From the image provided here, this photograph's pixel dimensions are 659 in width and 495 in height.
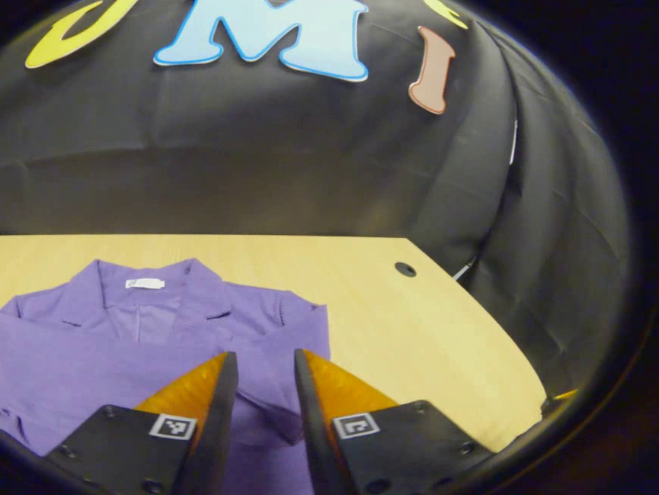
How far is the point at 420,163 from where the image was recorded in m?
0.527

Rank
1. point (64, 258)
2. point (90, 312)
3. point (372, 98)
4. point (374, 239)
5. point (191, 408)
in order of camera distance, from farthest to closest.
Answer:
1. point (374, 239)
2. point (372, 98)
3. point (64, 258)
4. point (90, 312)
5. point (191, 408)

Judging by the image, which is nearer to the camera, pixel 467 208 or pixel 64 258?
pixel 64 258

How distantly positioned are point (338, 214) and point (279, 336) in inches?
13.76

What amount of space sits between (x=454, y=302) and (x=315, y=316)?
318 millimetres

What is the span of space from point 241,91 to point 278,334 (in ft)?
1.325

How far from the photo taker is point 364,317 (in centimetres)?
33.8

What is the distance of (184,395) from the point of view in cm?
7.4

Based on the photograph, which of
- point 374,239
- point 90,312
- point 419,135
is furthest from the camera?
point 374,239

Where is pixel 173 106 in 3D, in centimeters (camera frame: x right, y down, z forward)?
(-22.5, -26.0, 26.3)

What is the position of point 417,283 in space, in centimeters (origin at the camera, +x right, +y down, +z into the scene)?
(17.8, 7.8, 46.2)

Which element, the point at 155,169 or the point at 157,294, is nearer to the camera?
the point at 157,294

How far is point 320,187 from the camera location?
1.551 feet

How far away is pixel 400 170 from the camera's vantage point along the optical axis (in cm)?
51.8

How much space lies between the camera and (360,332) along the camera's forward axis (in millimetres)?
309

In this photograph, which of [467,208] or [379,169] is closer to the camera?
[379,169]

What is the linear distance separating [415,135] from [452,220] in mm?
348

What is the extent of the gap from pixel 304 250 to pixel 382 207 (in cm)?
23.8

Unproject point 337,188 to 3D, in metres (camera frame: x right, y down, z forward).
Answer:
(0.021, -0.137, 0.489)

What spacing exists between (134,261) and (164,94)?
0.321m

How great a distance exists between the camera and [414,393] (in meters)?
0.235

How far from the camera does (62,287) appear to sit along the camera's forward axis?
17.3cm

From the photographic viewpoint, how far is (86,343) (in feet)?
0.451
